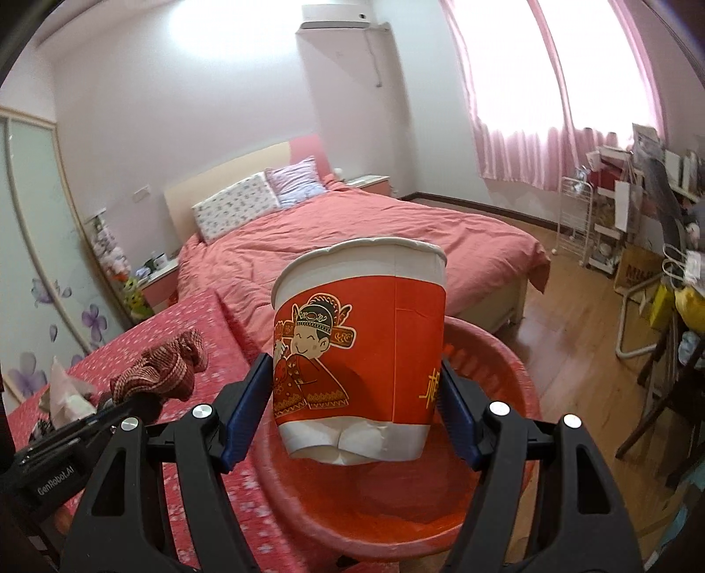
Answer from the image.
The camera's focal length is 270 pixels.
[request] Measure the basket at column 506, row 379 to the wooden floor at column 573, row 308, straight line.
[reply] About 129.0 centimetres
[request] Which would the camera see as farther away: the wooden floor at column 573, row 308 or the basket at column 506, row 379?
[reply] The wooden floor
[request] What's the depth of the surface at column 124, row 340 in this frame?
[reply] About 42.6 centimetres
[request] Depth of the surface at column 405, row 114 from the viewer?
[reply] About 252.5 centimetres
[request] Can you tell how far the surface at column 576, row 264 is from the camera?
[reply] About 132.7 centimetres
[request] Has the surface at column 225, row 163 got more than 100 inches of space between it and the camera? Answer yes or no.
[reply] No
